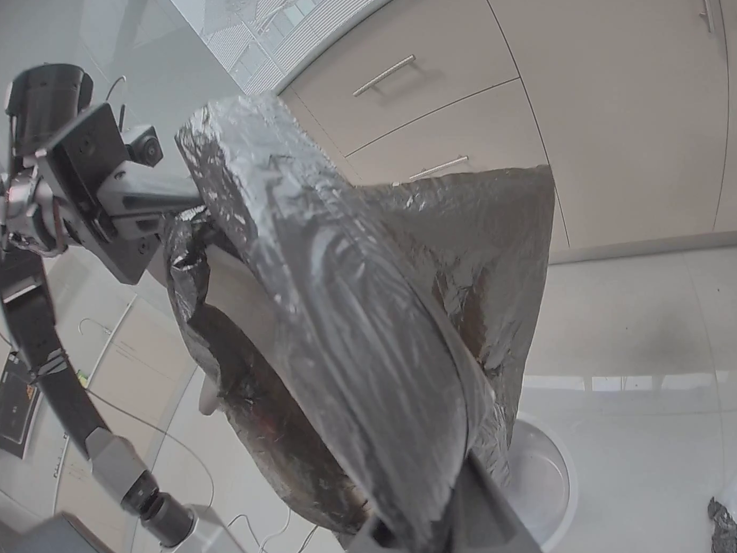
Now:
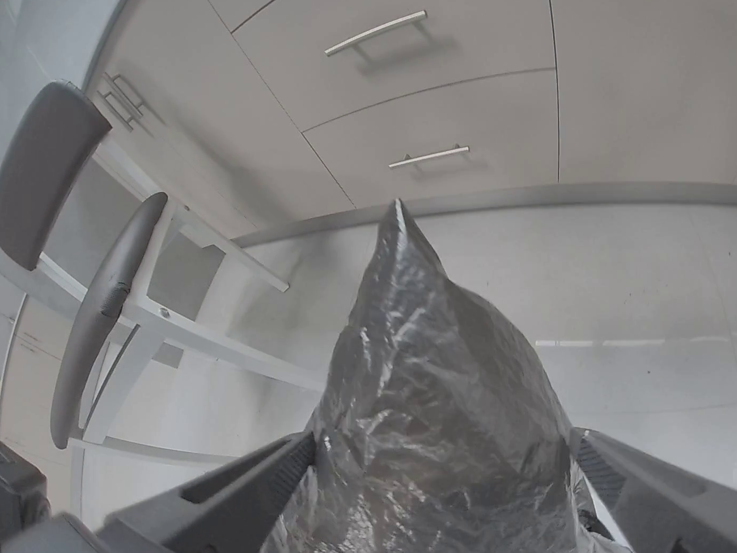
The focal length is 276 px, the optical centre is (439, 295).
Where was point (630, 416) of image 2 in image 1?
[620, 417]
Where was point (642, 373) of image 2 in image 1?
[631, 386]
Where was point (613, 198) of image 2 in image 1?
[620, 253]
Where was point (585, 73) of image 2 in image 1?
[573, 178]
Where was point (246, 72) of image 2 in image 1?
[356, 182]
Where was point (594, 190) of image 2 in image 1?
[603, 250]
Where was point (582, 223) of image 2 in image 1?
[595, 276]
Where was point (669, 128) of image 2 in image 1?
[644, 203]
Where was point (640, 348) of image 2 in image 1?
[631, 368]
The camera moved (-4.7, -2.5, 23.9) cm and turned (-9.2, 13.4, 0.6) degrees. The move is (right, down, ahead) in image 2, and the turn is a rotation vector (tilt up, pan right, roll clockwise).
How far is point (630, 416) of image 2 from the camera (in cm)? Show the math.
Same point in image 1: (620, 417)
Lens distortion: too large to triangulate
Estimated depth: about 36.7 cm
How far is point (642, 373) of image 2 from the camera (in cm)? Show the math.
Same point in image 1: (631, 386)
Lens distortion: too large to triangulate
Estimated depth: about 39.0 cm
